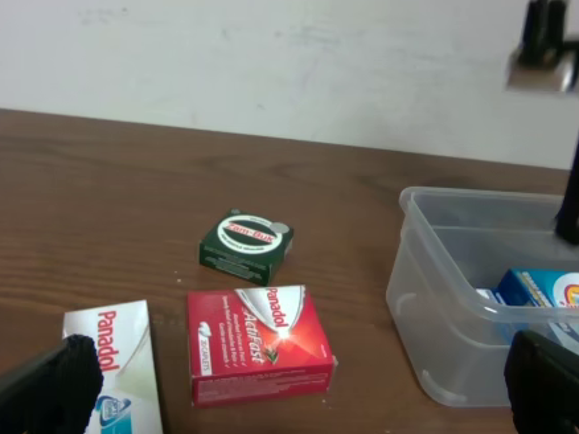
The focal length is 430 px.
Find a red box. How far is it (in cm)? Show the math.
Location: (261, 356)
Edge pixels: (190, 349), (326, 340)
Size in pixels = √((326 - 190)² + (349 - 340)²) = 136 px
Real size ≈ 8.5 cm
Distance from the camera = focal length × real size / size in pixels = 430 × 8.5 / 136 = 26.9 cm
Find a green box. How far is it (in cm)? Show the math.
Location: (246, 244)
Edge pixels: (209, 232), (283, 258)
Size in pixels = √((283 - 209)² + (258 - 232)²) = 78 px
Real size ≈ 6.7 cm
Distance from the camera = focal length × real size / size in pixels = 430 × 6.7 / 78 = 36.9 cm
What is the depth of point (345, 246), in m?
0.421
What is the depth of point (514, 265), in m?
0.384
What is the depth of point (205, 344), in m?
0.263
